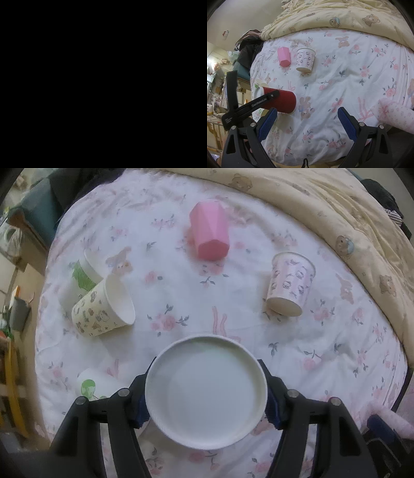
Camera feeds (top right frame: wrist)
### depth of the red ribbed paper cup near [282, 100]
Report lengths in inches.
8.9 inches

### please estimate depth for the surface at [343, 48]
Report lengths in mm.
225 millimetres

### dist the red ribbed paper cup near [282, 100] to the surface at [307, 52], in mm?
175 millimetres

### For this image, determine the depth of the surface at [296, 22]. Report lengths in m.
0.356 metres

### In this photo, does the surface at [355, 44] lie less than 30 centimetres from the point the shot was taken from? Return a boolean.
true

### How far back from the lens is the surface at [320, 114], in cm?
20.9 centimetres

